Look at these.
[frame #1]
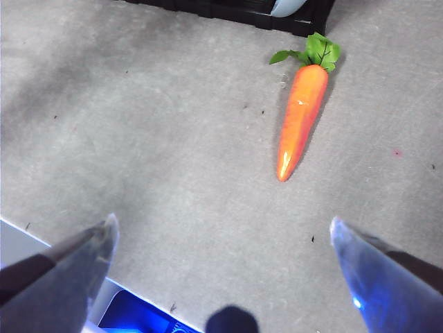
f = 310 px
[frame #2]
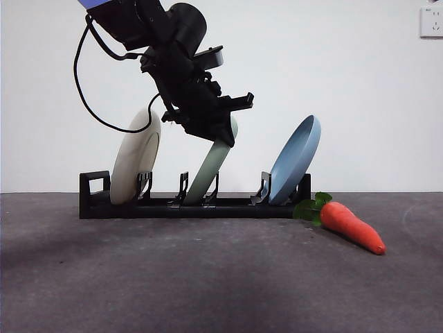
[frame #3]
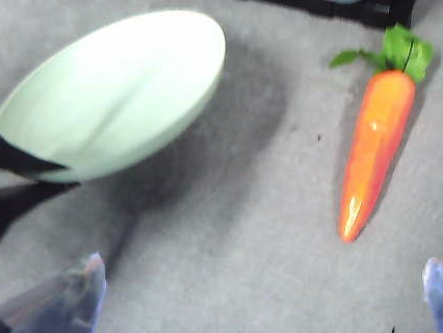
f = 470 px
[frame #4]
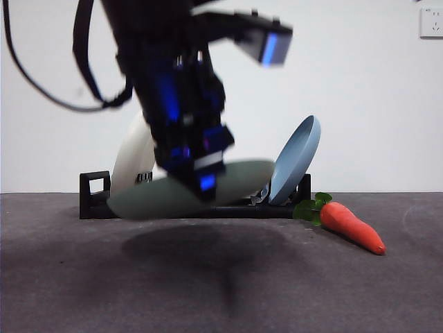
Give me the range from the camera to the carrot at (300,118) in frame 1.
0.351 m
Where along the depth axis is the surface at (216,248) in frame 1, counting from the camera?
0.342 m
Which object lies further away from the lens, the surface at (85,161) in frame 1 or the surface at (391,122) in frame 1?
The surface at (85,161) in frame 1
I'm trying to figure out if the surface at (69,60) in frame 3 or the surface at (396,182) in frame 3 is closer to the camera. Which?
The surface at (396,182) in frame 3
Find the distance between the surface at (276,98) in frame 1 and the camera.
0.398 m
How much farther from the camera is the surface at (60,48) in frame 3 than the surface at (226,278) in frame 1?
0.190 m
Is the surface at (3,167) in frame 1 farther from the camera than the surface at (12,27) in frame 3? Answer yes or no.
No
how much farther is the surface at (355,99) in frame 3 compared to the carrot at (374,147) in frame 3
0.054 m
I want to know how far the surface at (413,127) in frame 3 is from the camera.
0.375 m
